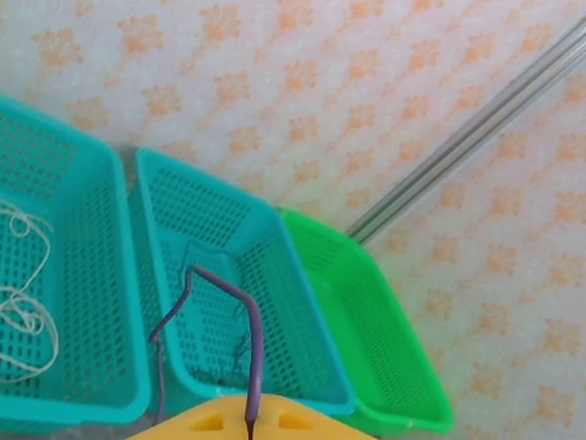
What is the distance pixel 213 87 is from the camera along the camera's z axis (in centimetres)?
68.1

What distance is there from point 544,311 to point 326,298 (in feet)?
1.160

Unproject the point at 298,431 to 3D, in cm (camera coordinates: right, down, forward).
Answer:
(0.1, 3.1, 7.7)

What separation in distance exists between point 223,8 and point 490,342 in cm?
61.6

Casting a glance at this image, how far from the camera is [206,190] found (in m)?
0.742

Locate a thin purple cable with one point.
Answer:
(253,335)

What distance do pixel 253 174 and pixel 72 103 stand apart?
0.300 metres

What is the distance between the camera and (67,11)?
1.774 ft

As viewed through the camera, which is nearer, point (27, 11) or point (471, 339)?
point (27, 11)

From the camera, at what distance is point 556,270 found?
0.792 m

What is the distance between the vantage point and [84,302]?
1.634 feet

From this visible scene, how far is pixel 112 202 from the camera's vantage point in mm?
552

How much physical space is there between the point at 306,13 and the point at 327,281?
51.0 centimetres

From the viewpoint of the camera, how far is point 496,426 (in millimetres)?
783

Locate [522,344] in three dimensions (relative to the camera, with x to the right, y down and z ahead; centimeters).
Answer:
(33.4, 18.3, 79.1)

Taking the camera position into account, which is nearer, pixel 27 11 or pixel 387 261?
pixel 27 11

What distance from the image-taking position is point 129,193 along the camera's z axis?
69.5 centimetres
